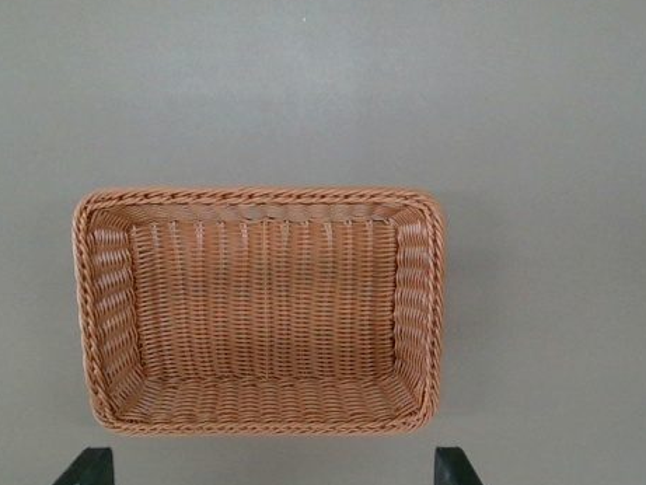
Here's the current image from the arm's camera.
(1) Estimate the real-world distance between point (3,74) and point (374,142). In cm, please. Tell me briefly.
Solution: The distance separating point (3,74) and point (374,142) is roughly 37.0 cm.
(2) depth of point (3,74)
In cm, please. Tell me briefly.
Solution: The range from the camera to point (3,74) is 52.3 cm.
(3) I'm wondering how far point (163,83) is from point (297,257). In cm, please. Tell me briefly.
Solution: distance from point (297,257) to point (163,83) is roughly 21.7 cm
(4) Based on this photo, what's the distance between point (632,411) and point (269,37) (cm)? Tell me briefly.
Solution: The direct distance between point (632,411) and point (269,37) works out to 55.6 cm.
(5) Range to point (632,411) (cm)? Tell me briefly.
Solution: Relative to the camera, point (632,411) sits at a depth of 60.1 cm.
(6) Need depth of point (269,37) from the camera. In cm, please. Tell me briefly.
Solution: Along the camera's viewing axis, point (269,37) is 52.7 cm out.
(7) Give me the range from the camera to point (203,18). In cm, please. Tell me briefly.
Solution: The depth of point (203,18) is 52.2 cm.
